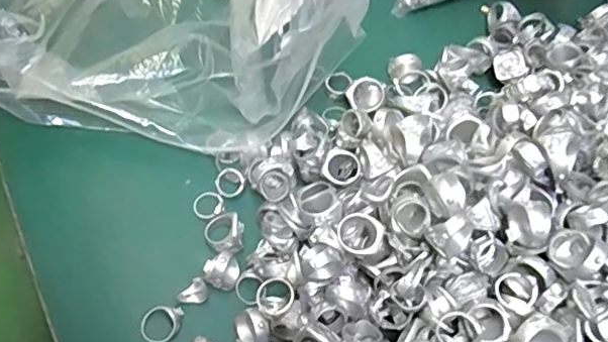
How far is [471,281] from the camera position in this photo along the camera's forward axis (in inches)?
13.23

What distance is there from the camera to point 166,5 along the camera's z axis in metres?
0.46

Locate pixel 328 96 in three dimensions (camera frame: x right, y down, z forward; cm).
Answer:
(1.8, -5.8, 44.5)

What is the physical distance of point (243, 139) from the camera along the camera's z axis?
39.8 centimetres

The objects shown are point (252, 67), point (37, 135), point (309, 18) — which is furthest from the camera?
point (37, 135)

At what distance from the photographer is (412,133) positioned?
37.1 cm

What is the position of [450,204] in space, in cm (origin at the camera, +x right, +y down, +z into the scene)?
(8.2, 1.9, 33.0)

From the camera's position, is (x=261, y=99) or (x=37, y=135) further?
(x=37, y=135)

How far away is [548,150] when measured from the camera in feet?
1.11

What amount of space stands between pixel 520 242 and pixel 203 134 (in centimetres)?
21.7

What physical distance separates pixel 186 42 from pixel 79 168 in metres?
0.13

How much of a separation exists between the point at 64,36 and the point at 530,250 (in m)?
0.33

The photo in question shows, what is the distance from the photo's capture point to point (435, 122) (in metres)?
0.40

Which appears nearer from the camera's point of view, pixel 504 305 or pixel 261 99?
pixel 504 305

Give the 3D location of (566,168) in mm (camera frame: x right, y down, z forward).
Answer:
(146, -1, 337)

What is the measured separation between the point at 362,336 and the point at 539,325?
9.7cm

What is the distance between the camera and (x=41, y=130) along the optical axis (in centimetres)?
40.3

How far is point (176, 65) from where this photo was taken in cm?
37.7

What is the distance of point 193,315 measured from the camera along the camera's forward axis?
36.5cm

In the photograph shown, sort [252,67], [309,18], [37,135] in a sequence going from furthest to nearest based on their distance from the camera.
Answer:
[37,135] → [252,67] → [309,18]

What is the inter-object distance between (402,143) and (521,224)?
8.7 centimetres

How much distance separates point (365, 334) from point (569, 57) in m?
0.26
